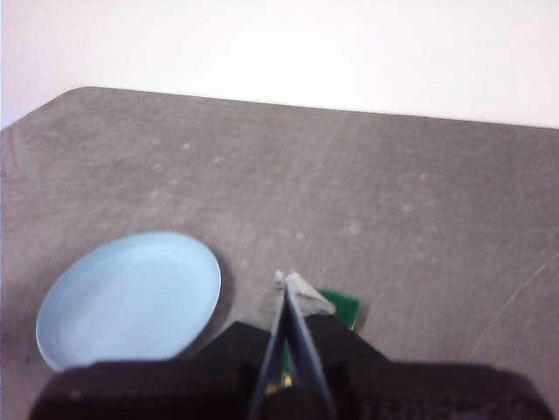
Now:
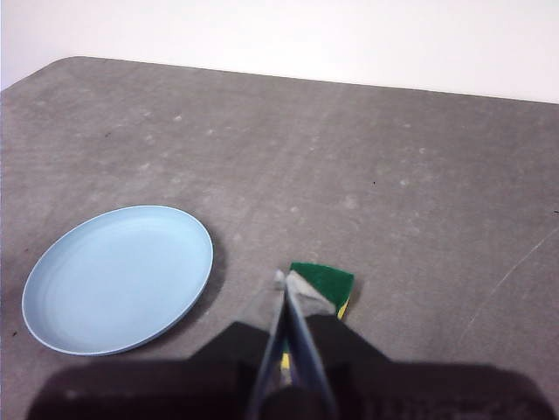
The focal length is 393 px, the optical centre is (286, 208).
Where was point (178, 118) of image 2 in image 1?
[186, 146]
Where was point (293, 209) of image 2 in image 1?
[298, 235]
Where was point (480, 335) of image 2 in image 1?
[486, 360]
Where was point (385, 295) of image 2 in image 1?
[391, 320]
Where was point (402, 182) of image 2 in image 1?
[405, 207]
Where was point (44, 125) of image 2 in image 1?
[57, 154]
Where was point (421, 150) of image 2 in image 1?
[423, 175]
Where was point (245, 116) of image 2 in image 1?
[251, 144]
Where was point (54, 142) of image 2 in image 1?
[66, 171]
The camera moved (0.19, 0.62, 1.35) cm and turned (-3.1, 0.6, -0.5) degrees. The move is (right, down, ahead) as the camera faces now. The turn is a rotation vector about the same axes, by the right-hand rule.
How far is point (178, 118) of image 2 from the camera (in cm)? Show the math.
In image 1: (186, 146)
Lens distortion: small
Corrected for the turn = (186, 146) rotated by (3.1, -0.6, 0.5) degrees = (181, 123)
Parallax in y = 123 - 118 = 5 px, too small to triangulate
Depth ~ 71.6 cm
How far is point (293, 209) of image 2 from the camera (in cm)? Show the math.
In image 1: (298, 235)
Lens distortion: small
Corrected for the turn = (298, 235) rotated by (3.1, -0.6, 0.5) degrees = (294, 214)
Parallax in y = 214 - 209 = 5 px, too small to triangulate
Depth ~ 52.3 cm
